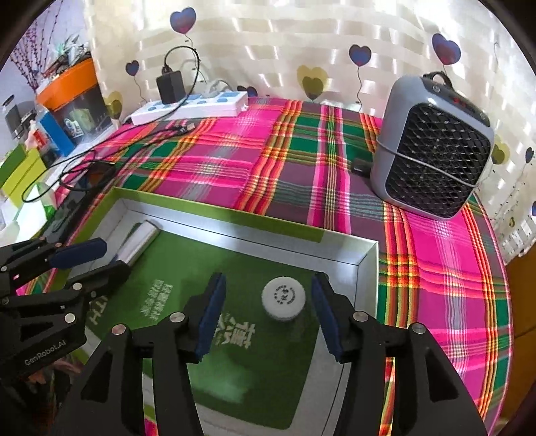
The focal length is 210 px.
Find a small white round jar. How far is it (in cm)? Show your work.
Position in the image: (283, 298)
Edge pixels: (267, 314), (299, 282)
Size in pixels = sqrt((299 - 267)^2 + (314 - 282)^2) = 45 px
True size ≈ 2.7 cm
Distance from the camera = focal length * true size / size in pixels = 210 * 2.7 / 45 = 12.6 cm
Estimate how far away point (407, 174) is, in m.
0.14
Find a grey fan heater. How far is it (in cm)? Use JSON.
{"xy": [436, 148], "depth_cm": 11.6}
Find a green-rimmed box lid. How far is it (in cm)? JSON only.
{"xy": [214, 215], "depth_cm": 14.8}
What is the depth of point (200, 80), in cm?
36.2
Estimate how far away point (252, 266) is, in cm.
15.0
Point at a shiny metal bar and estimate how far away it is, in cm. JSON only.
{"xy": [139, 240], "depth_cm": 15.5}
